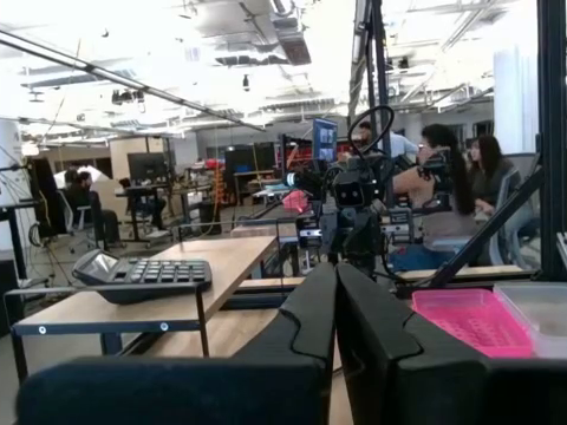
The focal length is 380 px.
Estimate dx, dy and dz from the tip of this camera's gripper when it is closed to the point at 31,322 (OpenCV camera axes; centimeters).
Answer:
(-27.4, 9.3, 29.4)

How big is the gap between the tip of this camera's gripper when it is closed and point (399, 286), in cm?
70.6

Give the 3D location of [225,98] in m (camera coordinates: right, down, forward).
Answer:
(-0.758, -1.493, 5.081)

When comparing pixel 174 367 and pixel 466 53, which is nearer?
pixel 174 367

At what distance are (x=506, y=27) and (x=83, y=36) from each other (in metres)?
4.737

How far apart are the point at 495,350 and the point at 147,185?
15.076ft

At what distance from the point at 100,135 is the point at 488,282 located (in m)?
5.279

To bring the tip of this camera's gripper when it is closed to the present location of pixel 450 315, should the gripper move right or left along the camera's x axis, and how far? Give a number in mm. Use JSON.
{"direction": "right", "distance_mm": 272}

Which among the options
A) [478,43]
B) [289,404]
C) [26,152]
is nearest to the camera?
[289,404]

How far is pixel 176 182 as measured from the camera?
4.808 m

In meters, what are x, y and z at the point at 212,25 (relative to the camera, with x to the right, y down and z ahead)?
(-0.808, -2.133, 4.415)

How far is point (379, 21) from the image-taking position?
204.3 centimetres

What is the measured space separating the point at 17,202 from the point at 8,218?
0.842 feet

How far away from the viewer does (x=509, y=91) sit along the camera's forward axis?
13.358 ft

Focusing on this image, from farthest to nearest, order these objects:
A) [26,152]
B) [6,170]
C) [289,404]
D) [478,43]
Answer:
1. [26,152]
2. [478,43]
3. [6,170]
4. [289,404]

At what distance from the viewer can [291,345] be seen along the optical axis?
6.1cm

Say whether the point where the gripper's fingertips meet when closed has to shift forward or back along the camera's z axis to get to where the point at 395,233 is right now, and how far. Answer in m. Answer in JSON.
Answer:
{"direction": "forward", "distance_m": 0.475}

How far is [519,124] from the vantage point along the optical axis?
3983mm

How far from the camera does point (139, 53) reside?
15.492ft

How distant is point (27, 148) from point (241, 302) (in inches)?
207.95

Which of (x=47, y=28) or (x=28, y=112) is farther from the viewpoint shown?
(x=28, y=112)

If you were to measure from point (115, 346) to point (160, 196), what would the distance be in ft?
13.872

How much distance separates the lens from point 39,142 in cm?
495.2

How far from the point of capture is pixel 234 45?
187.67 inches

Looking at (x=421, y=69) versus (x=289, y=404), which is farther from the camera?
(x=421, y=69)

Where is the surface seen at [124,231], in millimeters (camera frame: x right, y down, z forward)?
(-1879, 233, 4651)

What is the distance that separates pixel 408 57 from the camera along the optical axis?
15.479 feet
